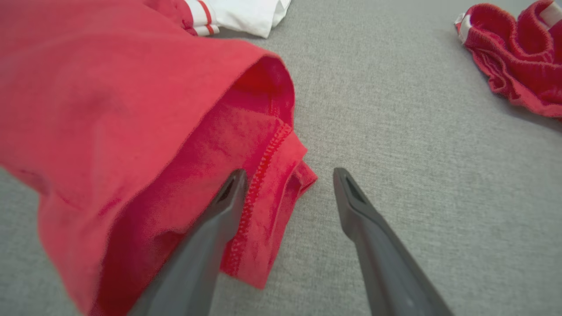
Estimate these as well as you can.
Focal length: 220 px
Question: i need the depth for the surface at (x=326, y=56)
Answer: 18.0 centimetres

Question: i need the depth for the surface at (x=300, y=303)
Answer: 9.2 centimetres

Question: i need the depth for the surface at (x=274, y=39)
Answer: 18.8 centimetres

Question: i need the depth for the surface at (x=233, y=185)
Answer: 9.2 centimetres

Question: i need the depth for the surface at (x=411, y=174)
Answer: 12.6 centimetres

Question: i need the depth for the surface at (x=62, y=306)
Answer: 8.8 centimetres

